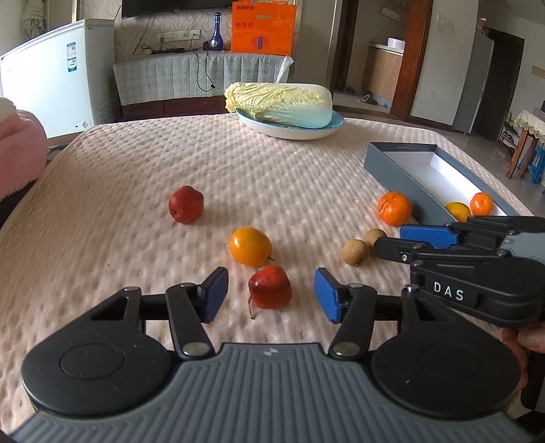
Swinging the camera left or right would put the red fruit located at (186, 203) farther from the centre of view. Which is it?
A. right
B. left
=> A. right
If a laser pointer's dot moved from the orange fruit located at (394, 208) to the red fruit located at (186, 203) on a screen displaying this picture, would it travel right or left?
A. right
B. left
=> B. left
Moving the orange fruit located at (394, 208) the greatest distance sideways to touch a side border, which border, right or left, would it touch?
A. right
B. left
=> B. left
